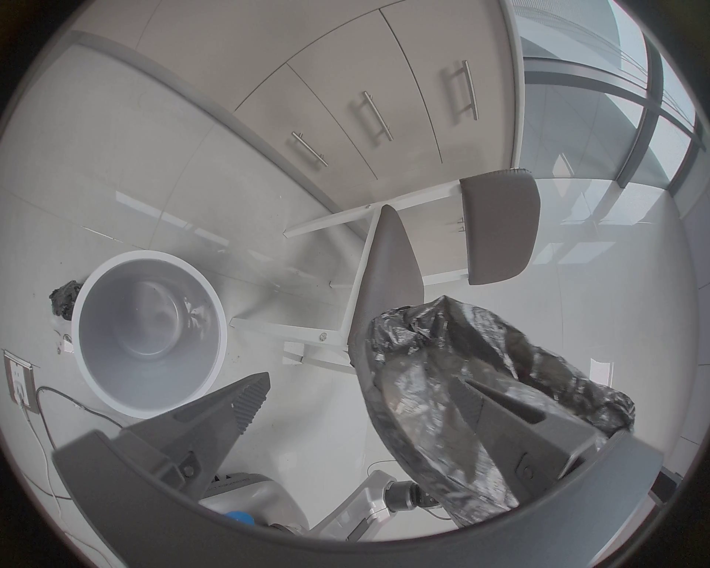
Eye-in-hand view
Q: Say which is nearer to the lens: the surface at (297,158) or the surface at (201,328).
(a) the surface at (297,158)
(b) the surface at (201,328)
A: (b)
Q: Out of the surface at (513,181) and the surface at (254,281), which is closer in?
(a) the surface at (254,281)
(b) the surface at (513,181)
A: (b)
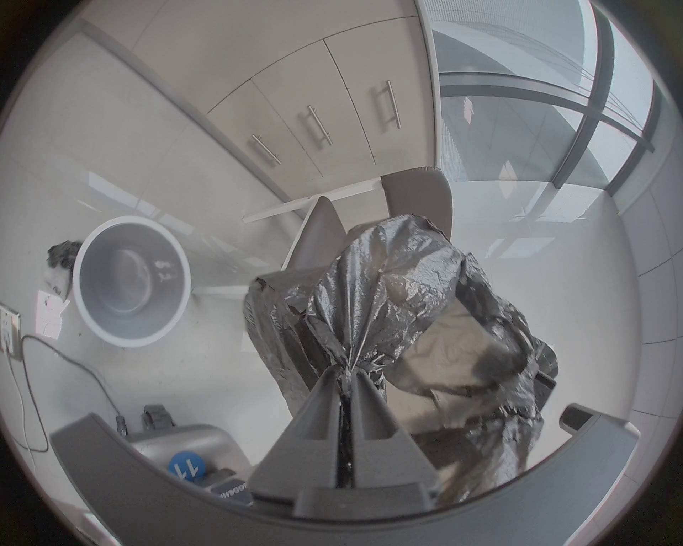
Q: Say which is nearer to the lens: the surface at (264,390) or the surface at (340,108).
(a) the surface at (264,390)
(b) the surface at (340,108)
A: (b)
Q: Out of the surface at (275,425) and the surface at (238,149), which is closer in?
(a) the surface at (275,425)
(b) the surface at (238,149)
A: (b)
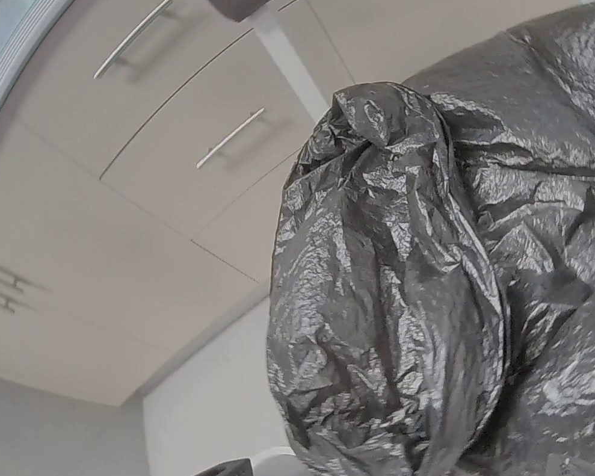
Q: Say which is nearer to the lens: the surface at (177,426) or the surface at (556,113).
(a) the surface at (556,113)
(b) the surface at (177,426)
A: (a)
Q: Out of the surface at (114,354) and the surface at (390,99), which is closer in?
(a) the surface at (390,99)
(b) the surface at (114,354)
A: (a)
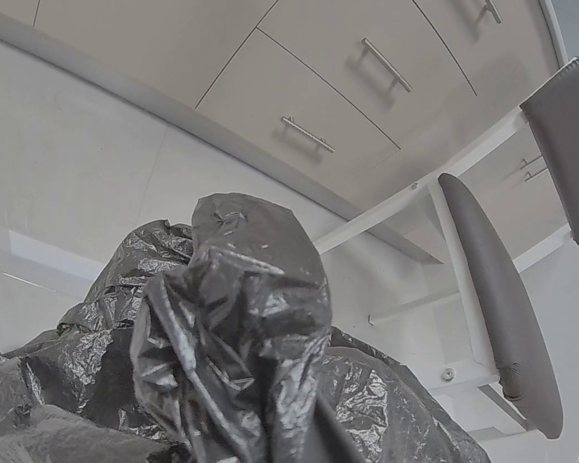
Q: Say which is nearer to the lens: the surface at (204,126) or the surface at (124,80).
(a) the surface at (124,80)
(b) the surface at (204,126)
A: (a)
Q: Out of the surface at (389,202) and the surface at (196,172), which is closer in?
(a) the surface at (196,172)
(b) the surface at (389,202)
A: (b)
